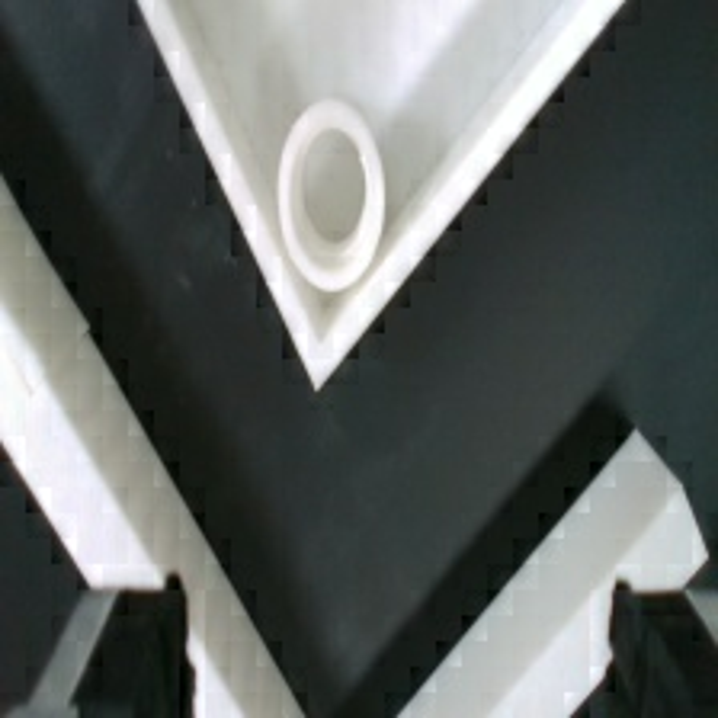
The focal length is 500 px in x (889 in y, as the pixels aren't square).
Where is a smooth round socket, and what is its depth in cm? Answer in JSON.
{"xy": [325, 264], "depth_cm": 16.1}
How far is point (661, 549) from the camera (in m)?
0.179
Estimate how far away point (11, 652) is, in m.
0.208
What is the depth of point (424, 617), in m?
0.210
